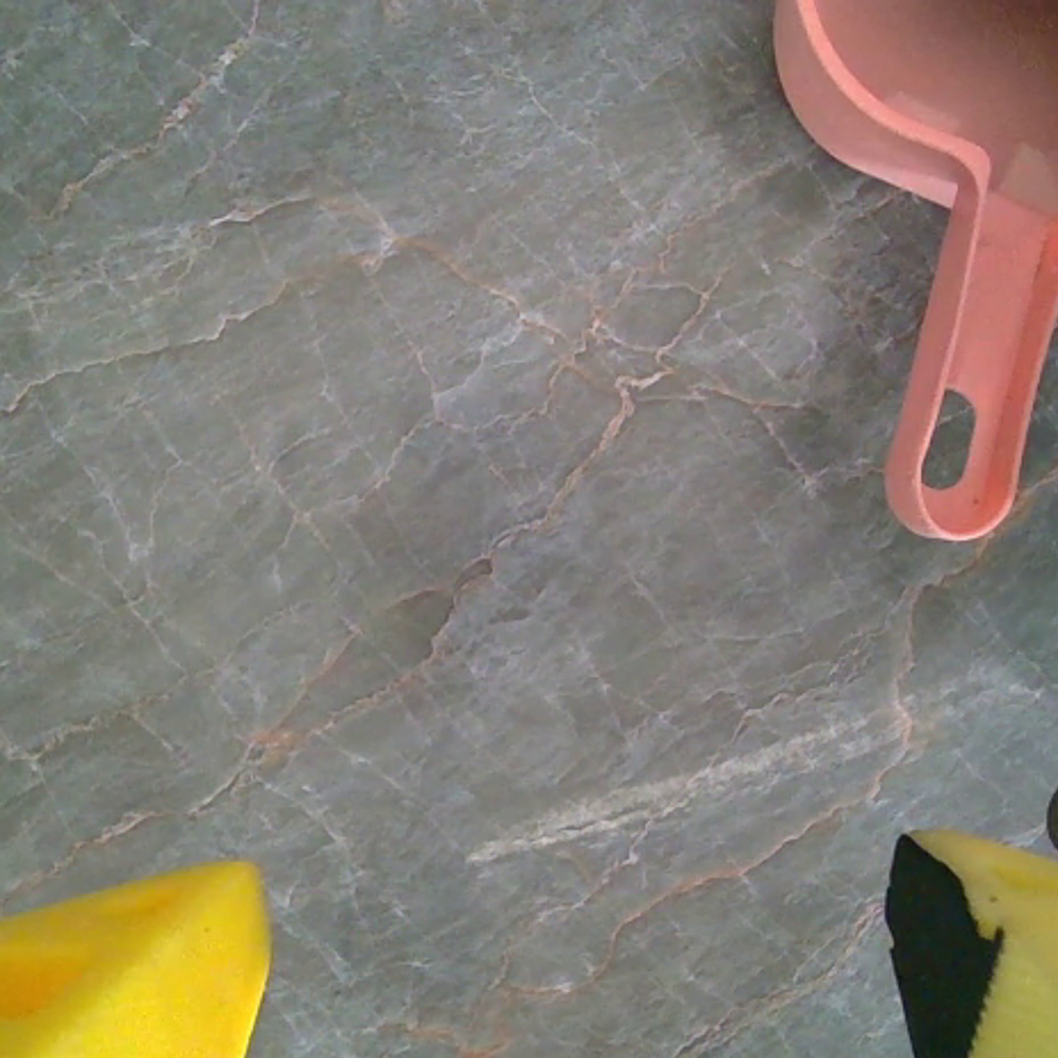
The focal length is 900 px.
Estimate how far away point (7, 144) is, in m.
0.199
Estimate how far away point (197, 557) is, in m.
0.215
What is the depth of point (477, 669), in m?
0.226
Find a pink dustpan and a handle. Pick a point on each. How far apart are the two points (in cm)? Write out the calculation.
Pink dustpan: at (1022, 115), depth ≈ 22.1 cm
Handle: at (1008, 256), depth ≈ 20.6 cm
Offset across the image ≈ 4.2 cm
Depth offset = 22.1 - 20.6 = 1.5 cm
Distance = √(offset across the image² + depth offset²) = √(4.2² + 1.5²) = 4.5 cm
